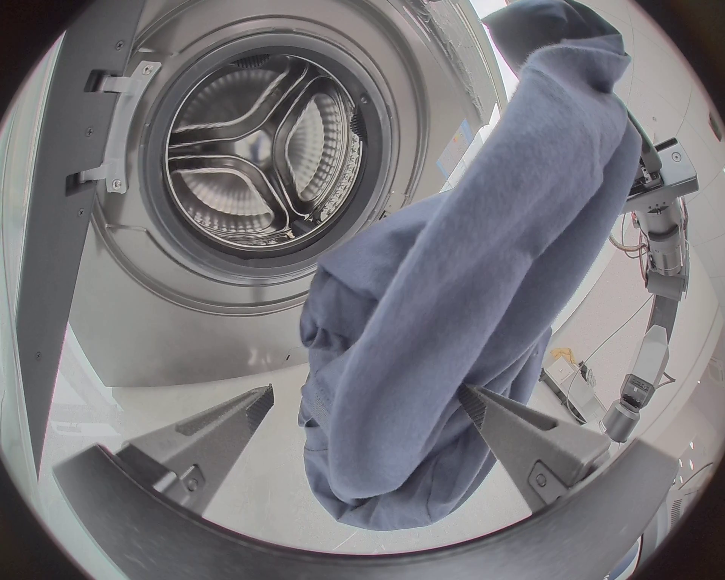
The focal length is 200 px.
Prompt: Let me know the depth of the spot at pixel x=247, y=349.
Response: 35.0 centimetres.

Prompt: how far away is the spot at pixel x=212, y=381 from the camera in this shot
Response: 35.0 centimetres.

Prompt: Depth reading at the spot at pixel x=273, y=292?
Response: 30.7 centimetres.

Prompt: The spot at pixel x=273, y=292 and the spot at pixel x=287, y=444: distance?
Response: 34.1 centimetres.

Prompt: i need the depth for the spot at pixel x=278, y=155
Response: 38.8 centimetres.

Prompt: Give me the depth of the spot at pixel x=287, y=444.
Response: 34.6 centimetres.

